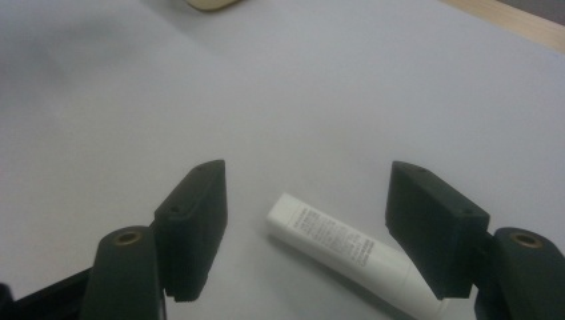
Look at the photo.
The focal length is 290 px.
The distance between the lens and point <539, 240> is 0.063m.
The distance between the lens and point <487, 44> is 0.263m.
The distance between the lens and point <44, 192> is 0.178m.
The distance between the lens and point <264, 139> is 0.201m.
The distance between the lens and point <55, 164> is 0.190m.
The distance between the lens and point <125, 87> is 0.233m.
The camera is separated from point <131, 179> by 0.183m.
